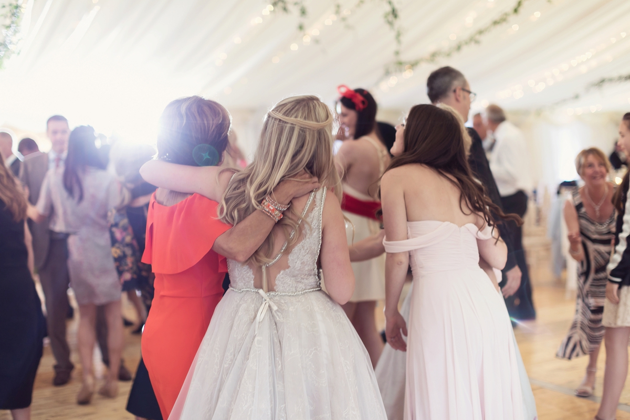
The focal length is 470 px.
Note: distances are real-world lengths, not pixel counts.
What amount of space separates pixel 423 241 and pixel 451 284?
0.18 metres

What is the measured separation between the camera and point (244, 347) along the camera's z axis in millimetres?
1367

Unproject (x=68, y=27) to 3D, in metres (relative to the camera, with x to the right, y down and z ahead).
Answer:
(-2.71, -2.01, 5.20)

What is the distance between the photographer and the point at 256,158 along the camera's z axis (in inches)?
57.7

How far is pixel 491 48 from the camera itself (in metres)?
7.13

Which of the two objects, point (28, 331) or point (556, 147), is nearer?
point (28, 331)

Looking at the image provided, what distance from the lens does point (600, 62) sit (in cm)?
784

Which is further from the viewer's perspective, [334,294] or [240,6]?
[240,6]

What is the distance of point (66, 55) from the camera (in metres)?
6.07

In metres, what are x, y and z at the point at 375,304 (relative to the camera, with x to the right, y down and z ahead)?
(0.35, 0.54, 2.69)

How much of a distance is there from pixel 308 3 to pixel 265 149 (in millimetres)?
4234

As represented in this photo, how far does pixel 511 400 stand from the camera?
64.7 inches

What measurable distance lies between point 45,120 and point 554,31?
872 cm

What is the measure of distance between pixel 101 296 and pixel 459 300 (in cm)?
231

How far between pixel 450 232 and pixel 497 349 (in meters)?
0.44

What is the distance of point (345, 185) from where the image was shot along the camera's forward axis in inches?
105

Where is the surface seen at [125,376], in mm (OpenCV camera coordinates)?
(-1318, 1161, 3285)

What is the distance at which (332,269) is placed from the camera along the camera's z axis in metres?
1.46

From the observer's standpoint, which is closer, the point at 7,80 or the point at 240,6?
the point at 240,6

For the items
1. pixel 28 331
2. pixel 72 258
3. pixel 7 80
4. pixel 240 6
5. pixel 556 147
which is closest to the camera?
pixel 28 331

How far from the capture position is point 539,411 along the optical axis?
2537 millimetres

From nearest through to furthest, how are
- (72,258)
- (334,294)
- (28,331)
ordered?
(334,294) → (28,331) → (72,258)

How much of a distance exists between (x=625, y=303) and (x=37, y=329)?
2823 millimetres
